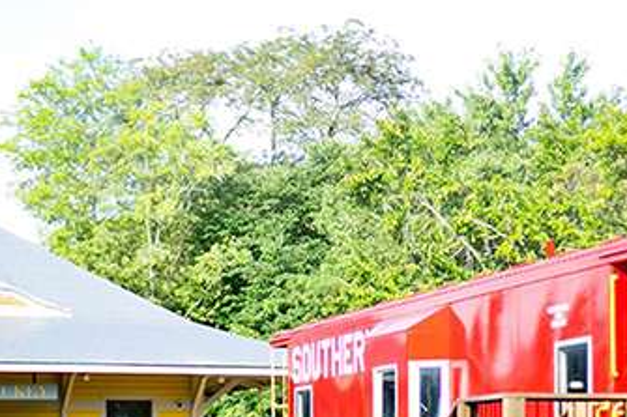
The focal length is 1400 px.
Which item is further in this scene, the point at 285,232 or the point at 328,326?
the point at 285,232

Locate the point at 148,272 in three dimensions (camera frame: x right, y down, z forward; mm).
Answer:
(-5187, 2001, 43969)

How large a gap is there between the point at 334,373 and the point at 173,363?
8.64m

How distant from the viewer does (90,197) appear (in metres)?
49.5

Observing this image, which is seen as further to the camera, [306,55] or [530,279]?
[306,55]

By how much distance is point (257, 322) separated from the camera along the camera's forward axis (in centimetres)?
4199

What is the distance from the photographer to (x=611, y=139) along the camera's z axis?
27821mm

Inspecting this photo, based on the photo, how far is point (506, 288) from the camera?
15.0m

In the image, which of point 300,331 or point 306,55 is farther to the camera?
point 306,55

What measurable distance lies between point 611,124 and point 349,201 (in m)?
14.1

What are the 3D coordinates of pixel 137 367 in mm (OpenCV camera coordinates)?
(-3334, 3010, 26332)

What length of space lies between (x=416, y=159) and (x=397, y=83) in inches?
973

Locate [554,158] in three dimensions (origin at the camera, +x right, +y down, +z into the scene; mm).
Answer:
(7061, -1463, 41349)

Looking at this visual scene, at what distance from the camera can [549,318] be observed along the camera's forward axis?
14.0 metres

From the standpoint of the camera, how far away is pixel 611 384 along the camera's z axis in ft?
41.2

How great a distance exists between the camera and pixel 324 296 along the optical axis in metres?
38.0

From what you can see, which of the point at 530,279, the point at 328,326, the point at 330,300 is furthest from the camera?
the point at 330,300

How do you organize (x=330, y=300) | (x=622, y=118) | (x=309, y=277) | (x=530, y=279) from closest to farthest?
1. (x=530, y=279)
2. (x=622, y=118)
3. (x=330, y=300)
4. (x=309, y=277)

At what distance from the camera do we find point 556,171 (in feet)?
131

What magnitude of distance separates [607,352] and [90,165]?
3787 cm

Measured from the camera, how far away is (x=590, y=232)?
96.8 feet

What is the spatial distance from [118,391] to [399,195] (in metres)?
8.08

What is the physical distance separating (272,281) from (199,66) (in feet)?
50.8
